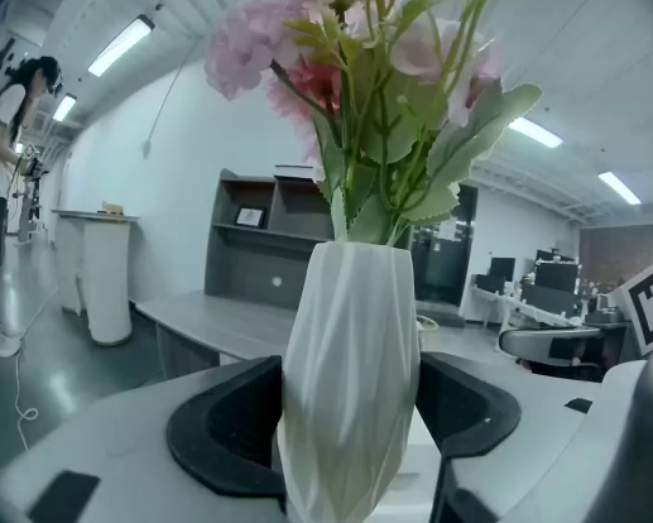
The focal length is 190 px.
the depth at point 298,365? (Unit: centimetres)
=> 8.5cm
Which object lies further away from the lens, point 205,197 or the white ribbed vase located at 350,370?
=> point 205,197
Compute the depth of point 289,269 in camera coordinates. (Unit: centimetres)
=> 89.3cm
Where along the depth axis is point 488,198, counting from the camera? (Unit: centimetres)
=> 285.4cm
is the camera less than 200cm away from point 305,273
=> yep
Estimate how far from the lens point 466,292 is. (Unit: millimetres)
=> 3026mm
